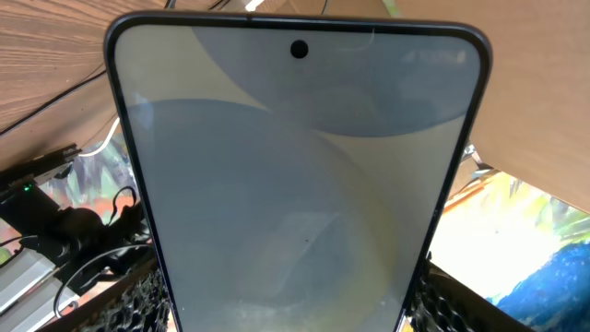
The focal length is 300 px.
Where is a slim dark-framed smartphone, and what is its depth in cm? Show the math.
Location: (295, 175)
Opposite edges: (133, 170), (452, 180)
Apparent size = sqrt((452 - 133)^2 + (180 - 170)^2) = 319 px
Real size ≈ 7.5 cm
Distance from the camera = focal length * real size / apparent size = 300 * 7.5 / 319 = 7.1 cm
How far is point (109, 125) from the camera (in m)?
0.65
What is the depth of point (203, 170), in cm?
7.0
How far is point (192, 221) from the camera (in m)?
0.08
